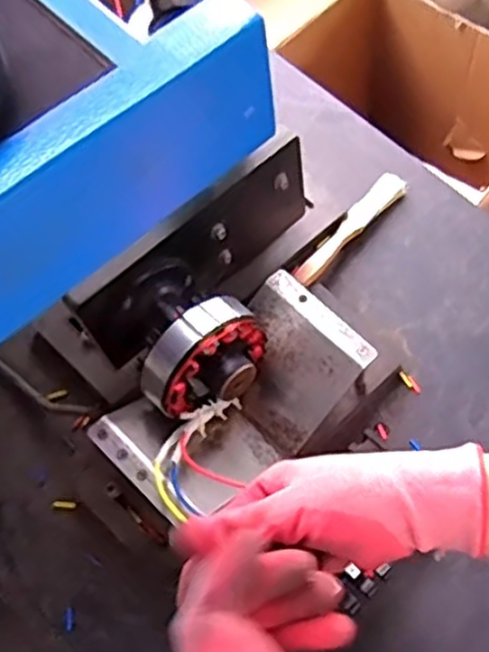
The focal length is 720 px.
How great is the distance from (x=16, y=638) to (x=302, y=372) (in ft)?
0.866

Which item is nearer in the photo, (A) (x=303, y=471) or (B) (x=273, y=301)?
(A) (x=303, y=471)

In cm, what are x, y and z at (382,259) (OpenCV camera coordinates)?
(11.9, -5.6, 61.0)

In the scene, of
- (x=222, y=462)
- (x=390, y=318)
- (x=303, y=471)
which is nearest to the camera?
(x=303, y=471)

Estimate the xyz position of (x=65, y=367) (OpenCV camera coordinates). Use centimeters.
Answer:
(-13.4, 3.4, 58.6)

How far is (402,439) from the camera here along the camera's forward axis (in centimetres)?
53.0

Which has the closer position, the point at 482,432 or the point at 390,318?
the point at 482,432

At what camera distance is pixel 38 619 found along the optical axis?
0.500 m

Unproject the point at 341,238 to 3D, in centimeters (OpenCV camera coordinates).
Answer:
(8.4, -7.3, 61.1)

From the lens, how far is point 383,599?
0.476 metres

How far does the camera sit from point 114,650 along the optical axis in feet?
1.588

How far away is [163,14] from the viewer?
1.461ft

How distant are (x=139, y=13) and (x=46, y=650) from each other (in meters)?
0.405

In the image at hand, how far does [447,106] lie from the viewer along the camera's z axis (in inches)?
49.75

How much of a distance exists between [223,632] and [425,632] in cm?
25.8

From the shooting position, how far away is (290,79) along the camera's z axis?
27.99 inches

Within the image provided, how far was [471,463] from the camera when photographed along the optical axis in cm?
33.3

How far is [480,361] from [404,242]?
0.420 feet

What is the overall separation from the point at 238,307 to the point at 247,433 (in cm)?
9.6

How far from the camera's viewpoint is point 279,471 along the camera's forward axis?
0.376 meters

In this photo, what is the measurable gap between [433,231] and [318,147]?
0.434 ft

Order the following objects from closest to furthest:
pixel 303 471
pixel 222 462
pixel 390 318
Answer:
pixel 303 471 < pixel 222 462 < pixel 390 318
